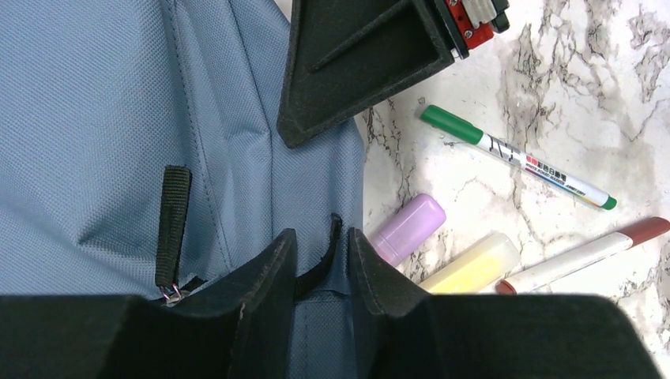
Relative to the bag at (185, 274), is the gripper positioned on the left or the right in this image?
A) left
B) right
B)
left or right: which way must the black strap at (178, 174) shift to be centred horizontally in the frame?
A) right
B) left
A)
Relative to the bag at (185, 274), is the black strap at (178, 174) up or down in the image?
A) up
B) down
A)
